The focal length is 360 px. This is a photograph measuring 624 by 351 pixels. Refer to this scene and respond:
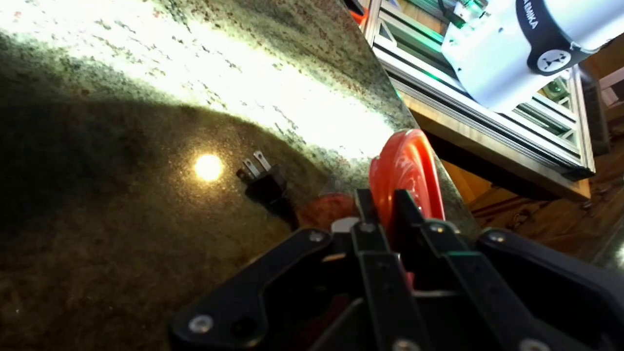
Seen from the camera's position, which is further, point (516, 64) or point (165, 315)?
point (516, 64)

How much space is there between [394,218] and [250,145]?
0.532 feet

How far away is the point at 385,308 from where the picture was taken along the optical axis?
8.1 centimetres

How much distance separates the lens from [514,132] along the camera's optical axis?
1.894ft

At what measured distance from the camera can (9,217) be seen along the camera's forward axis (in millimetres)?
206

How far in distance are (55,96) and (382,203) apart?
0.751 ft

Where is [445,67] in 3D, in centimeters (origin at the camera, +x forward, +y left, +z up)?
(56.1, -20.5, 17.1)

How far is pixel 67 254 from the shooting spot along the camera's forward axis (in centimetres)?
21.1

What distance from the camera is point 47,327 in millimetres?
195

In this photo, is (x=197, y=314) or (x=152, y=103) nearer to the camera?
(x=197, y=314)

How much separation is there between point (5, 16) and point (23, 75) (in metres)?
0.047

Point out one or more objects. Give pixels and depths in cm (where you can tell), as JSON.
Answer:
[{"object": "red lid", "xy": [397, 167]}, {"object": "stone counter", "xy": [122, 243], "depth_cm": 22.4}, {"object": "black plug", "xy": [265, 184], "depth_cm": 26.1}]

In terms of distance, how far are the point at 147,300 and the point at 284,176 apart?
0.129m

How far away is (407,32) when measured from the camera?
0.547m

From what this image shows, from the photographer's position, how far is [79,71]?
252 mm

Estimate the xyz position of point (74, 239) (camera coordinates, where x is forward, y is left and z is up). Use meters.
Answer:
(0.215, 0.144, -0.038)

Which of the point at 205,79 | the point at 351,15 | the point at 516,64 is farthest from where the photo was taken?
the point at 516,64

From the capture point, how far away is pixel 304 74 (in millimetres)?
332
